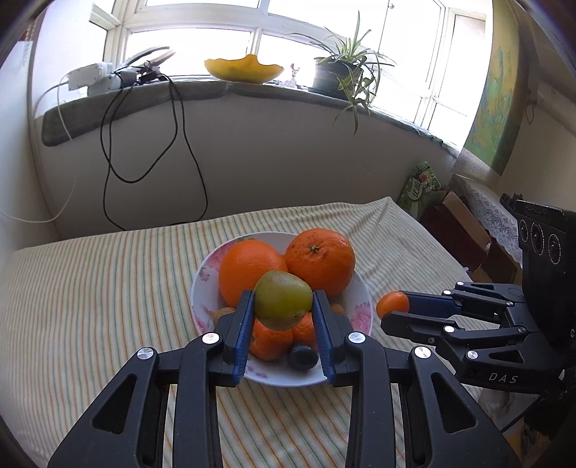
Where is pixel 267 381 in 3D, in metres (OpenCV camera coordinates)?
(-0.012, 0.103, 0.135)

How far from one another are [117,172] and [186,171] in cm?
15.5

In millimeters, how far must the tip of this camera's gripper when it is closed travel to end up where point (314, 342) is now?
68

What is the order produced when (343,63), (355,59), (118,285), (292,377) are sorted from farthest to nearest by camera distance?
(355,59), (343,63), (118,285), (292,377)

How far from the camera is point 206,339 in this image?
0.07m

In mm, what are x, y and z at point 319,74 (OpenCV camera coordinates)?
(95, -434, 462)

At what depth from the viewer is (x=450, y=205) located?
25.54 inches

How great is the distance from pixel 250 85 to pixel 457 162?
3.386 ft

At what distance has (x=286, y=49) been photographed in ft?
2.91

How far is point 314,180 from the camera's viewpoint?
59.4 cm

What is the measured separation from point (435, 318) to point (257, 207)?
1.686 ft

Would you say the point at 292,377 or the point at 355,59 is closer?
the point at 292,377

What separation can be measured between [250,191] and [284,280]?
45.5cm

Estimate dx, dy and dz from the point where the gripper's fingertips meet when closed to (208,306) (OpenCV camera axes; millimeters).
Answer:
(-67, 26, 52)

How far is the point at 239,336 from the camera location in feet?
0.26

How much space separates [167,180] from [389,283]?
0.46 m

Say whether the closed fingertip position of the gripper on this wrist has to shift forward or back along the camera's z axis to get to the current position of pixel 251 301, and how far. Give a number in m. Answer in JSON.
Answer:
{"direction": "back", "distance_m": 0.024}

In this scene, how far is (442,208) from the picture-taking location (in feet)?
2.25

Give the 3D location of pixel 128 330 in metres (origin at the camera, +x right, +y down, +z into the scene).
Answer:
(-0.152, 0.089, 0.163)

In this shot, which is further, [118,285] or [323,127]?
[323,127]

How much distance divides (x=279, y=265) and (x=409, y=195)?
31.54 inches

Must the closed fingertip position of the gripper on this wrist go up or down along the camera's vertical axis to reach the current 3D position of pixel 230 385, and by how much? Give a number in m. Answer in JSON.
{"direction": "down", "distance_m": 0.016}

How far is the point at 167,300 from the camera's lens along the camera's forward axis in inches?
7.94

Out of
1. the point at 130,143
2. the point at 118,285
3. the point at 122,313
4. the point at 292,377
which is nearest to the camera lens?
the point at 292,377

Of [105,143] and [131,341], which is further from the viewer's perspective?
[105,143]

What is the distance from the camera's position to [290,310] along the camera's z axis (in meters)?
0.10

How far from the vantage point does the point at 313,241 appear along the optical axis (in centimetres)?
20.9
